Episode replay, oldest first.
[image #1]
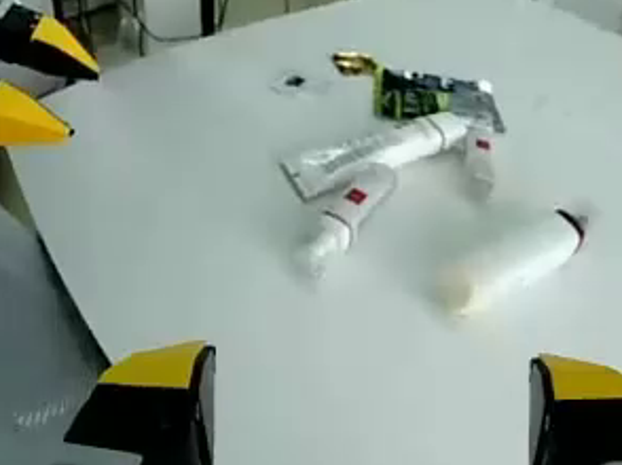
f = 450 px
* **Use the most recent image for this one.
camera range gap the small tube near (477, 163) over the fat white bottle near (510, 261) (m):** 0.098
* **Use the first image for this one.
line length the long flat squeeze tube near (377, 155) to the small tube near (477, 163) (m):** 0.095
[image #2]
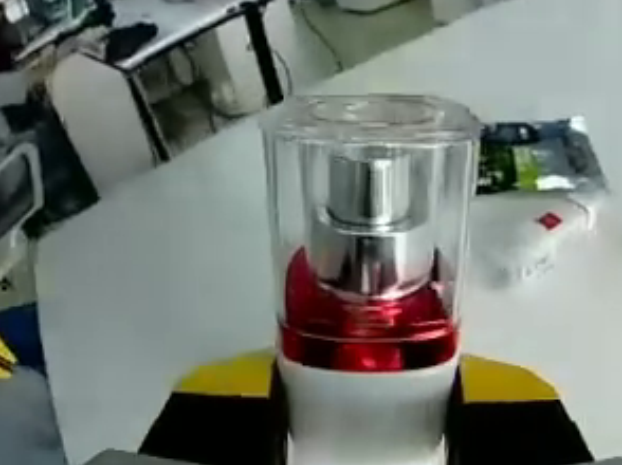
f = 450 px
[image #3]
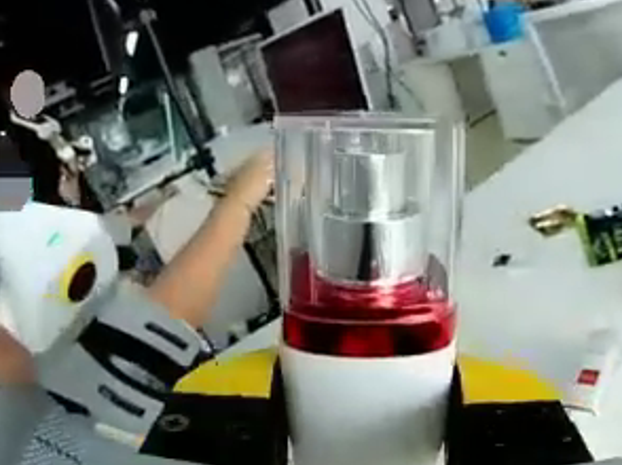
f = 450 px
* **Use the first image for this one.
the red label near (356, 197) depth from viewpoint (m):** 0.348
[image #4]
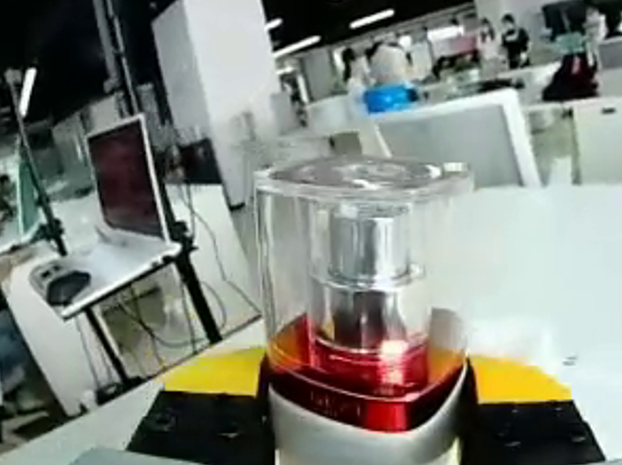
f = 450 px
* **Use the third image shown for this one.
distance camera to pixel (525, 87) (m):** 2.555
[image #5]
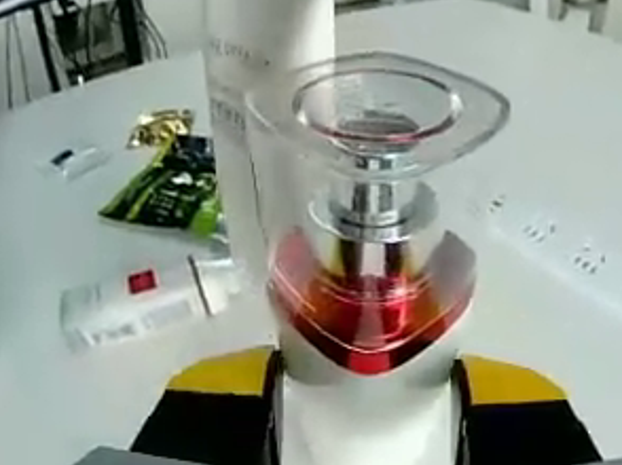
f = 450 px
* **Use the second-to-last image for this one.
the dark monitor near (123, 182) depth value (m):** 0.833
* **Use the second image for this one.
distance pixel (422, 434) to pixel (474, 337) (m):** 0.186
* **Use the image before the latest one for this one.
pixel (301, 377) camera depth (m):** 0.090
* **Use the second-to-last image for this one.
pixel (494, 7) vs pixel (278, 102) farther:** pixel (494, 7)
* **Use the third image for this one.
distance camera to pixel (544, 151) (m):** 0.737
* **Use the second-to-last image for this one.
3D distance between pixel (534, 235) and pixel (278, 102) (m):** 3.624
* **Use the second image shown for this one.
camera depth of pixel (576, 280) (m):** 0.267
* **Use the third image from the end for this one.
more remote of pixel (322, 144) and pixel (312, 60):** pixel (312, 60)
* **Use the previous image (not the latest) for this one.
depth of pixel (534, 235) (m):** 0.725
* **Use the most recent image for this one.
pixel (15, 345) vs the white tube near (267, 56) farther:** pixel (15, 345)
